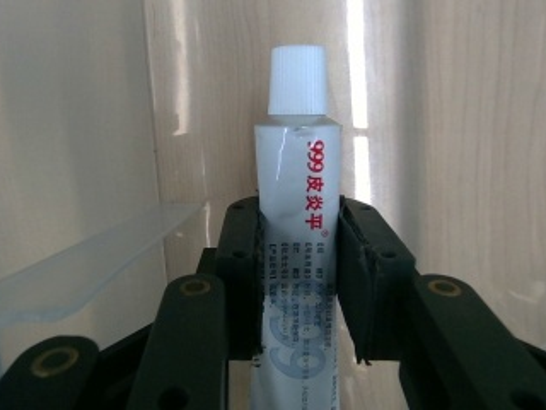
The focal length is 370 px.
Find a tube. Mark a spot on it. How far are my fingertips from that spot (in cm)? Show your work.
Where the fingertips would meet: at (296, 226), depth ≈ 11.2 cm
Tube: at (294, 383), depth ≈ 9.4 cm
Ahead = object depth − fingertip depth = 9.4 − 11.2 = -1.8 cm
Right of the fingertips ≈ -0.2 cm
Down from the fingertips ≈ 3.9 cm
Distance = √(ahead² + right² + down²) = √((-1.8)² + (-0.2)² + 3.9²) = 4.3 cm
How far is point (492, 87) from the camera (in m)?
0.128
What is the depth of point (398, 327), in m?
0.075
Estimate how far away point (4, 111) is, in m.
0.131
